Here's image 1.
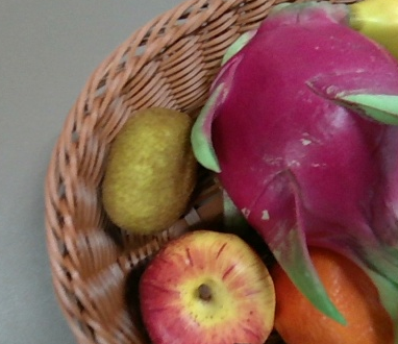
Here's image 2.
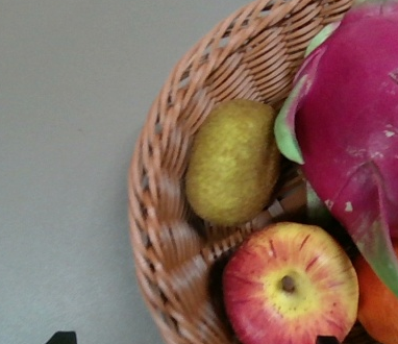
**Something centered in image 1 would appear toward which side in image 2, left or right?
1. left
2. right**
2

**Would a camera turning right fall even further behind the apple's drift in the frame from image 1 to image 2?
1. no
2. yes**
1

